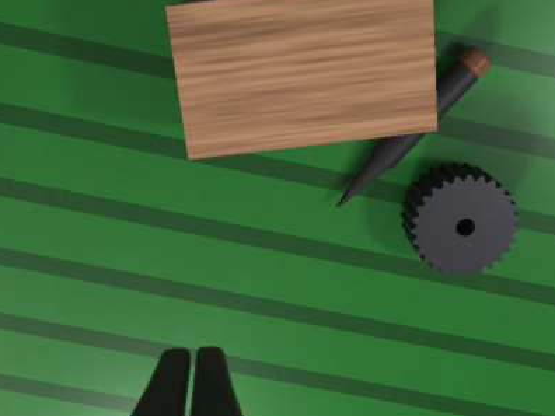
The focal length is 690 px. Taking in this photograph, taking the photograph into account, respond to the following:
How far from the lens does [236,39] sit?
235 mm

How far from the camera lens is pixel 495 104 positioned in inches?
11.96

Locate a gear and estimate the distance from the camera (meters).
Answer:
(453, 203), 0.293 meters

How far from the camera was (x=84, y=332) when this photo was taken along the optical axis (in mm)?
330

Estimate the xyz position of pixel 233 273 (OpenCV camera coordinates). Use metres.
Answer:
(-0.021, 0.031, 0.324)

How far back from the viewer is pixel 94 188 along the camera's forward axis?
30.8 centimetres

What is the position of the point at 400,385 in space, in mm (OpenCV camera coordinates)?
(61, 88, 346)

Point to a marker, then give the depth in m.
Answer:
(404,144), 0.295 m

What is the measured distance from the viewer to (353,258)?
12.74 inches

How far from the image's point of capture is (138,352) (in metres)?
0.335

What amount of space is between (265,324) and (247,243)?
1.69 inches

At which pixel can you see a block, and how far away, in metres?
(306, 65), 0.239 metres

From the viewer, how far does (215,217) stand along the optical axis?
315 mm

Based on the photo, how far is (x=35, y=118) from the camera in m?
0.297
